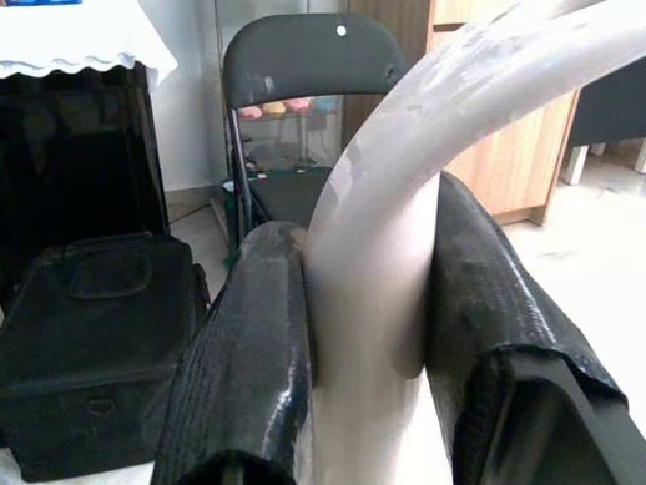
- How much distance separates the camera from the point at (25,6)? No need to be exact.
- Roughly 974 mm.
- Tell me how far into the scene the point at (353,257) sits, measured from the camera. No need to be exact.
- Roughly 67 mm.
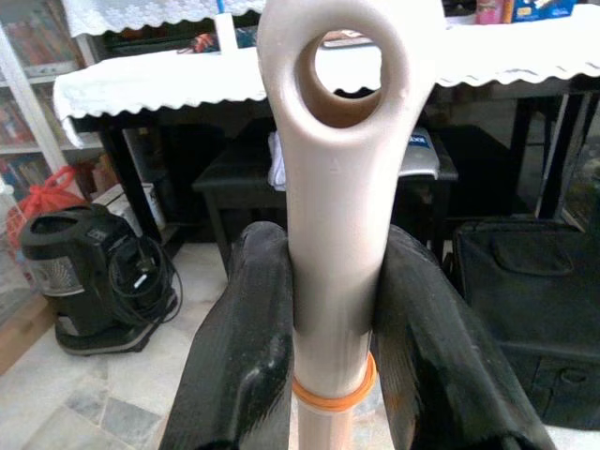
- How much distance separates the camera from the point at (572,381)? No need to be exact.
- Roughly 757 mm.
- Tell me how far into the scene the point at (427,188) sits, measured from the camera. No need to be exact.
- Roughly 958 mm.
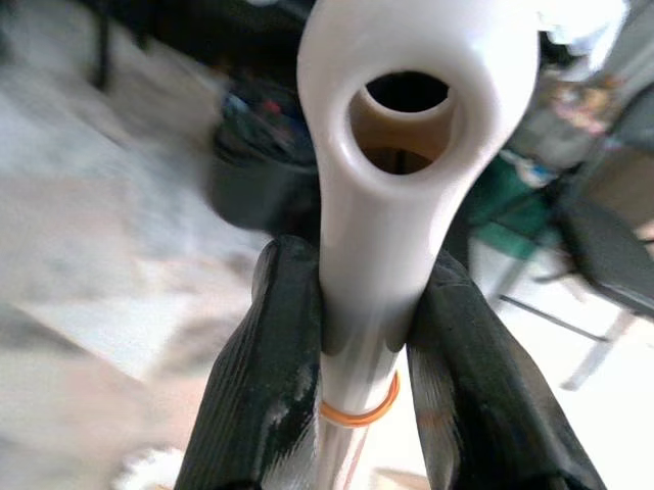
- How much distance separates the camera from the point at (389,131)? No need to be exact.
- Roughly 60 mm.
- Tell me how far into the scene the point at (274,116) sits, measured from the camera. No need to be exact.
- Roughly 928 mm.
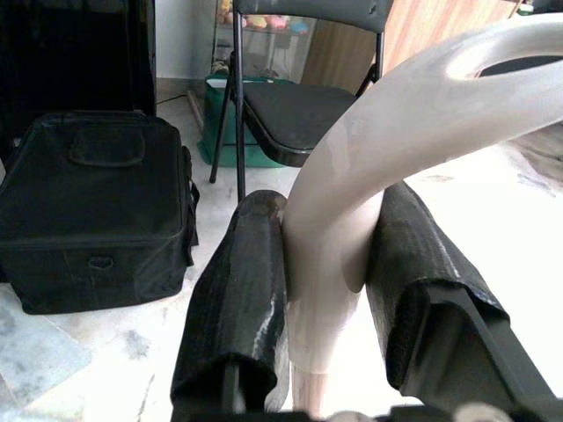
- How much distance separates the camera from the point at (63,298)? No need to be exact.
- Roughly 778 mm.
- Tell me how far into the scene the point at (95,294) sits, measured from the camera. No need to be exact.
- Roughly 791 mm.
